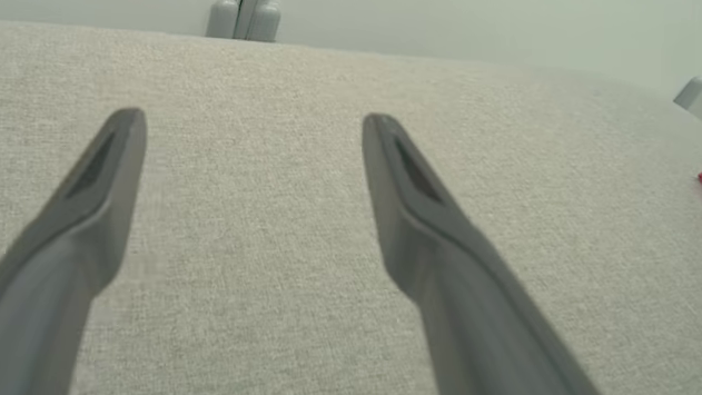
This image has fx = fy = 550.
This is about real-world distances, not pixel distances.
distance the spot at pixel (537, 3) to the spot at pixel (629, 238): 0.677m
camera range to the spot at pixel (629, 238): 0.406m
closest between the spot at pixel (455, 357) and the spot at pixel (220, 376): The spot at pixel (455, 357)
camera proximity the spot at pixel (138, 371) vs the spot at pixel (655, 160): The spot at pixel (138, 371)
depth reading for the spot at pixel (537, 3): 0.964m
the spot at pixel (284, 201) depth estimate: 0.301m
